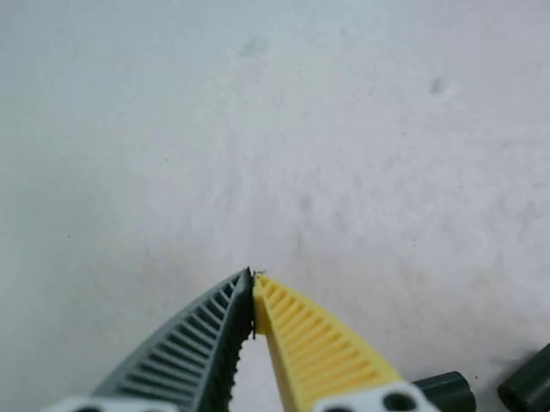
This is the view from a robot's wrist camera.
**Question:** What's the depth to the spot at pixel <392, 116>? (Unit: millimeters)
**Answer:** 239 millimeters.

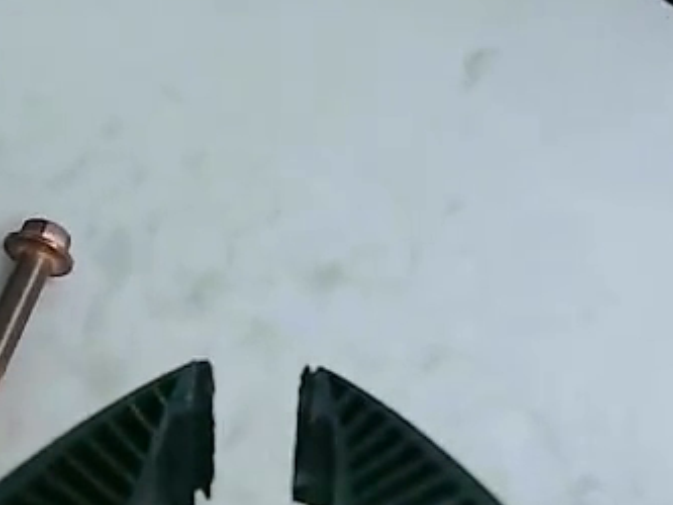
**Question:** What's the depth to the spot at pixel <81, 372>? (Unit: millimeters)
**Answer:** 248 millimeters.

